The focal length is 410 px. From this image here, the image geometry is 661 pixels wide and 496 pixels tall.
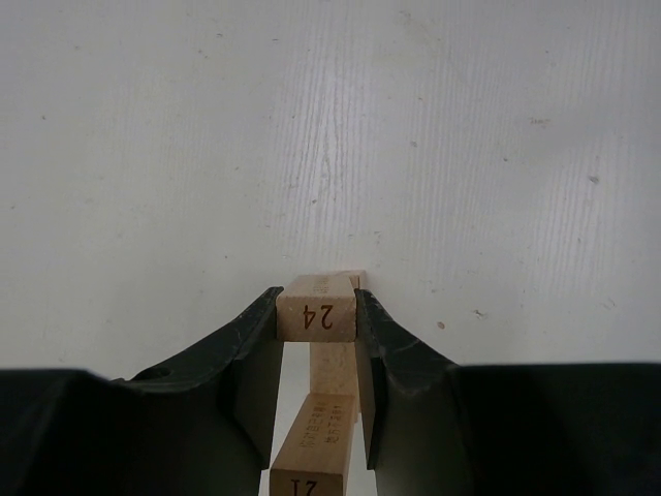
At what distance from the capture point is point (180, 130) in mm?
305

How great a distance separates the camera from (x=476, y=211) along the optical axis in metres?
0.28

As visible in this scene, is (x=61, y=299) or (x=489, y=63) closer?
(x=489, y=63)

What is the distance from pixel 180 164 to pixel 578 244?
0.29m

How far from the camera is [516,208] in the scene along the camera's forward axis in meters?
0.28

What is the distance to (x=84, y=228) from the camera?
314mm

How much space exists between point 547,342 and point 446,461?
0.918ft

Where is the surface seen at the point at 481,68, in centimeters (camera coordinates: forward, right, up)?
(28.1, 10.4, 12.9)

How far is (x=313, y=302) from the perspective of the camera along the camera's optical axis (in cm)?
12.0

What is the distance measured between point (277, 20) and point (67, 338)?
29.3 centimetres

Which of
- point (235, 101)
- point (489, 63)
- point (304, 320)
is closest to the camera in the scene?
point (304, 320)

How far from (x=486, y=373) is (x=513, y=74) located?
0.30m

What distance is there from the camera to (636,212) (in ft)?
0.88

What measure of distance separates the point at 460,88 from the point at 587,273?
0.15 metres

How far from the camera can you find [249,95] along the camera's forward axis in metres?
0.30

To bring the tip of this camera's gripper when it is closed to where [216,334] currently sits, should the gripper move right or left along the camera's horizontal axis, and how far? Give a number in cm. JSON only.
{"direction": "left", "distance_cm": 2.3}

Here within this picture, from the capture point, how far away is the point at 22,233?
1.050ft

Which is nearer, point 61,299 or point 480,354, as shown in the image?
point 480,354

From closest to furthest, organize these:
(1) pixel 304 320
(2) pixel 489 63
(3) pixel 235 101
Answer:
1. (1) pixel 304 320
2. (2) pixel 489 63
3. (3) pixel 235 101

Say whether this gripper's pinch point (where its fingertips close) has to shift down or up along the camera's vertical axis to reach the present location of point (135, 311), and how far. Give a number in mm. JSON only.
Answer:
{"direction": "down", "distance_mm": 28}

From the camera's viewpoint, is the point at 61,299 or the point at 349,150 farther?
the point at 61,299

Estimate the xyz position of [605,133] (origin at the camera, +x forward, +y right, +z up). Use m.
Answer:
(0.272, 0.185, 0.081)

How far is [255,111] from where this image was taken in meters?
0.30

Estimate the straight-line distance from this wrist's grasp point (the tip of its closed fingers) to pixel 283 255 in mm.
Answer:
151

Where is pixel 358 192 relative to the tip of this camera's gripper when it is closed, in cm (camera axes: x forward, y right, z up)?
(14.1, 2.4, 6.0)

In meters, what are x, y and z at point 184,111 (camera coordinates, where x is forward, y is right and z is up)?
(0.305, -0.113, 0.108)

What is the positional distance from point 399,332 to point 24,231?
1.135ft
